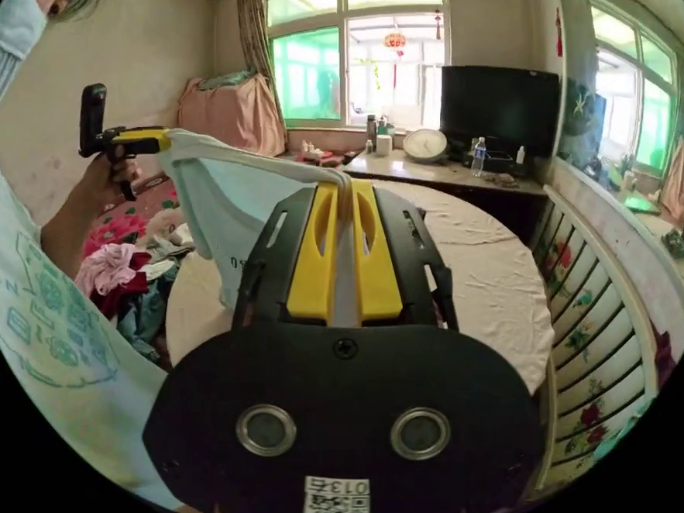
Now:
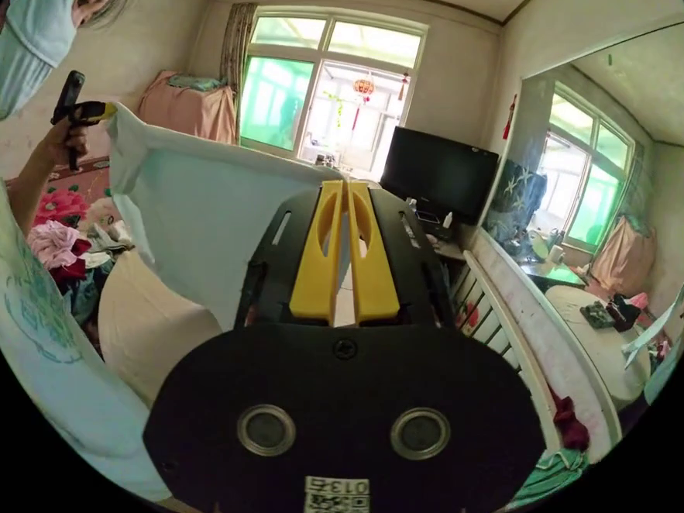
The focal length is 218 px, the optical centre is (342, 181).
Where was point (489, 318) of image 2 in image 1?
[583, 254]
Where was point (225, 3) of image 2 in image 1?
out of view
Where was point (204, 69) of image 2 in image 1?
[229, 65]
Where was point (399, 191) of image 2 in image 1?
[461, 135]
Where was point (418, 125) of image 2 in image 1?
[466, 60]
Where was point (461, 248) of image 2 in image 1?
[540, 183]
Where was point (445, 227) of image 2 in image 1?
[519, 163]
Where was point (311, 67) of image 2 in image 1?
[336, 33]
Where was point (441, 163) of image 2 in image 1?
[500, 95]
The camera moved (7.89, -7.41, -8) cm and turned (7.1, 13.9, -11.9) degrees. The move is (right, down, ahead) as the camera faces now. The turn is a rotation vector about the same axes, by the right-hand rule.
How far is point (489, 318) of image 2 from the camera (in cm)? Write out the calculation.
Match in image 1: (583, 254)
Lens distortion: too large to triangulate
Depth by eye: about 78.6 cm
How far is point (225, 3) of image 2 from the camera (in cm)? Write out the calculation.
Match in image 1: out of view, so can't triangulate
Depth by eye: about 178.8 cm
